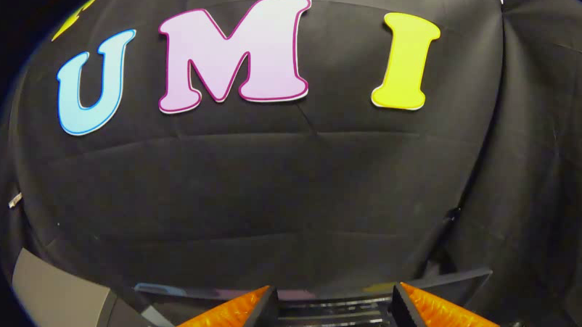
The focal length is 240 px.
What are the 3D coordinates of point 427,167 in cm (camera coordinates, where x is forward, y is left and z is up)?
(58.8, -37.9, -0.4)

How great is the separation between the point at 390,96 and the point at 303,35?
0.26 metres

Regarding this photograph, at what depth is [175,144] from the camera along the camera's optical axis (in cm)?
54.9

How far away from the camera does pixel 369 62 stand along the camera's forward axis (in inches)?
18.66

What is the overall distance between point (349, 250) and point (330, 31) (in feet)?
2.33

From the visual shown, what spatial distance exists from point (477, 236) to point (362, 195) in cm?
42.9

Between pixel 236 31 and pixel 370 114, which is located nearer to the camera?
pixel 236 31

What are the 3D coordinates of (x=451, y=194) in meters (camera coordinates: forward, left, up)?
(0.624, -0.502, -0.099)

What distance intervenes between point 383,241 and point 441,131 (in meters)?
0.44

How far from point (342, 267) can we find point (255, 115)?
61.7cm

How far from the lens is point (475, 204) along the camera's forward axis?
572 millimetres

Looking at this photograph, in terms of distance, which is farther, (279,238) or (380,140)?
(279,238)

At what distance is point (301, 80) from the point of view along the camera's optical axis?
495 millimetres

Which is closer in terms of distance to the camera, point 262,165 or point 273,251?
point 262,165

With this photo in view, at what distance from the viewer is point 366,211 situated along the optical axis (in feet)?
2.10

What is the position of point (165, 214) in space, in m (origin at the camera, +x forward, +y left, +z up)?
(0.620, 0.377, -0.151)

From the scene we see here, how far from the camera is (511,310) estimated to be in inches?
13.53

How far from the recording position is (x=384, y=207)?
0.64m

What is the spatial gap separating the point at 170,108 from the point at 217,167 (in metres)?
0.21

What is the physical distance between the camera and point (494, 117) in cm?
50.1

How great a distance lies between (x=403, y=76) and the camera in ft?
1.59
